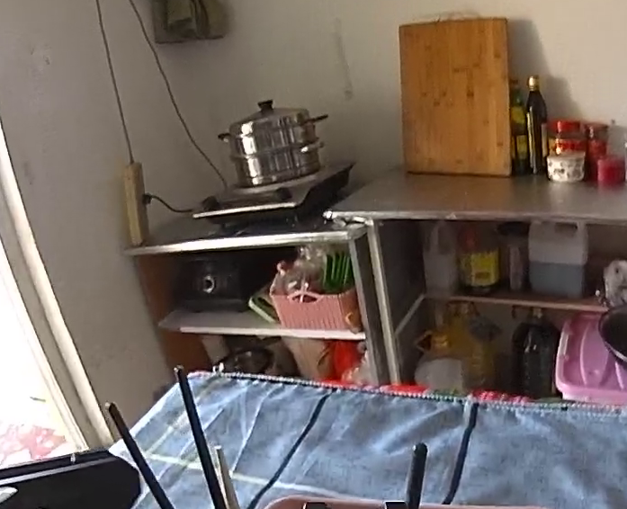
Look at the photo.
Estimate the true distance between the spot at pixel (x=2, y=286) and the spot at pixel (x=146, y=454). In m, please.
approx. 1.11 meters
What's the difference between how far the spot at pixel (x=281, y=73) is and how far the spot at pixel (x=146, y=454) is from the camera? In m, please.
approx. 1.16 meters
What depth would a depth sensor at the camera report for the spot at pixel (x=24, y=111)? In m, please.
approx. 1.27 meters
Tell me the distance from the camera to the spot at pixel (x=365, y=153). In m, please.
approx. 1.67 meters
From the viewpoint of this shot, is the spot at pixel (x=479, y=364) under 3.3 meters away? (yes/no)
yes
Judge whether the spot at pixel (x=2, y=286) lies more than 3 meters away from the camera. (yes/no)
no
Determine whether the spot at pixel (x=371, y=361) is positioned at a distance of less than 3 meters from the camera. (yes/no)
yes
